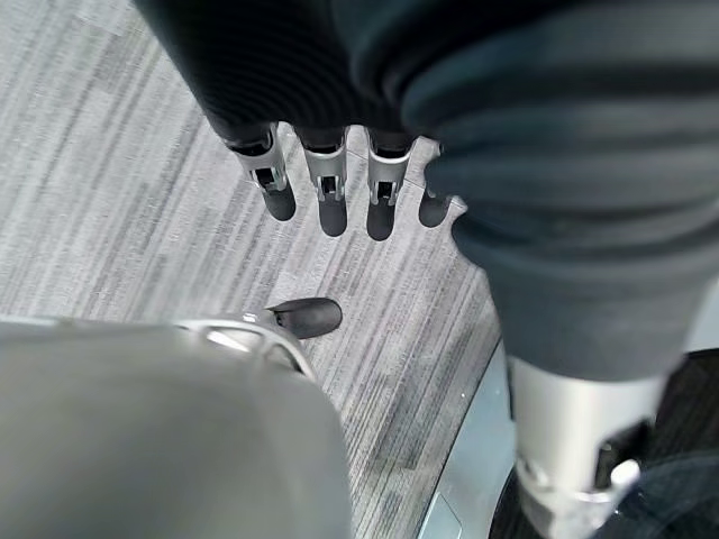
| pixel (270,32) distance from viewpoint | 60 millimeters. |
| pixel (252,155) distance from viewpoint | 133 millimeters. |
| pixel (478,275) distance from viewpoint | 589 millimeters. |
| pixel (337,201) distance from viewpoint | 187 millimeters. |
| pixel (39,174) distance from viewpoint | 498 millimeters. |
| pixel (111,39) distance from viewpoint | 496 millimeters. |
